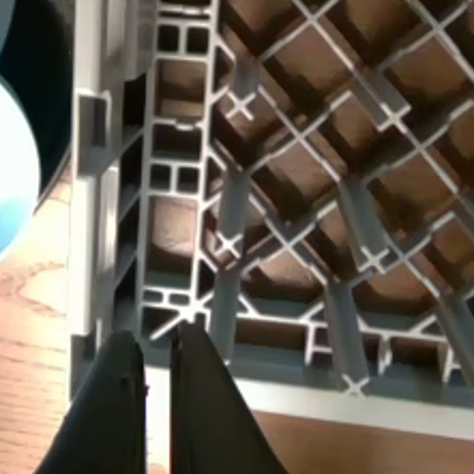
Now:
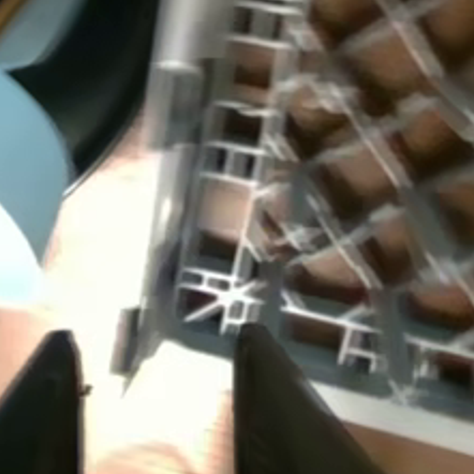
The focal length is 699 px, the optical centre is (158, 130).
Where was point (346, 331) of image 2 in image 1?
[309, 330]
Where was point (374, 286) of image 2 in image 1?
[329, 282]
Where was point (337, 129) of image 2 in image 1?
[274, 133]
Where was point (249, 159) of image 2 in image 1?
[194, 173]
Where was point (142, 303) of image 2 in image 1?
[96, 326]
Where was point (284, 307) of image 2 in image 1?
[243, 314]
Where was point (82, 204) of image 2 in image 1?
[35, 237]
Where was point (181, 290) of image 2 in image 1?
[143, 309]
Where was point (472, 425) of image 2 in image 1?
[439, 407]
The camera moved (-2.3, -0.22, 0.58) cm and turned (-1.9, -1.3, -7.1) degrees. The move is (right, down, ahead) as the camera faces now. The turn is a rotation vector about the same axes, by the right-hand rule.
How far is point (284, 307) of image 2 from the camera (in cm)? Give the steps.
Match in image 1: (243, 314)
Lens distortion: small
With the camera's turn undone = (243, 314) rotated by (1.9, 1.3, 7.1) degrees = (236, 300)
Shift in x = 236 − 284 = -48 px
Pixels from centre = 236 − 158 = 78 px
Depth = (focal length × move right − pixels from centre × move ahead) / shift = (699 × (-2.3) − 78 × 0.58) / (-48) = (-1607.7 − 45.24) / (-48) = -1652.94 / (-48) = 34.4 cm
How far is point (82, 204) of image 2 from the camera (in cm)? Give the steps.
Match in image 1: (35, 237)
Lens distortion: small
With the camera's turn undone = (35, 237) rotated by (1.9, 1.3, 7.1) degrees = (41, 198)
Shift in x = 41 − 82 = -41 px
Pixels from centre = 41 − 158 = -117 px
Depth = (focal length × move right − pixels from centre × move ahead) / shift = (699 × (-2.3) − (-117) × 0.58) / (-41) = (-1607.7 − (-67.86)) / (-41) = -1539.84 / (-41) = 37.6 cm
